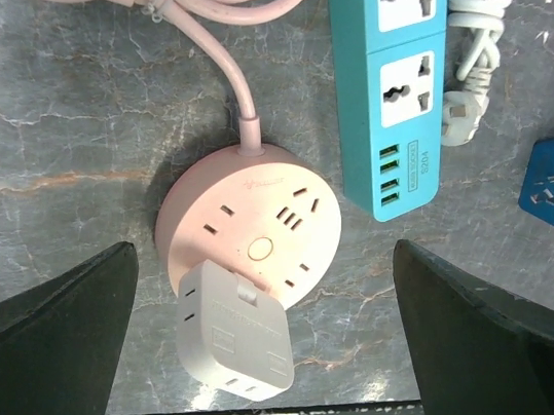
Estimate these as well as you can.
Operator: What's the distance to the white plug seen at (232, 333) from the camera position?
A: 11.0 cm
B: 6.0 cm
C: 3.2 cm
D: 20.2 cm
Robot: D
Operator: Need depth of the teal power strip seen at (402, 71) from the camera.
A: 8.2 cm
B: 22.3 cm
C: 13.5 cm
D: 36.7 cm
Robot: B
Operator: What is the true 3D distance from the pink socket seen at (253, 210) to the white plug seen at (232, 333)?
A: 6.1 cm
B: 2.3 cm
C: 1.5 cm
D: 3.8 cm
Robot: A
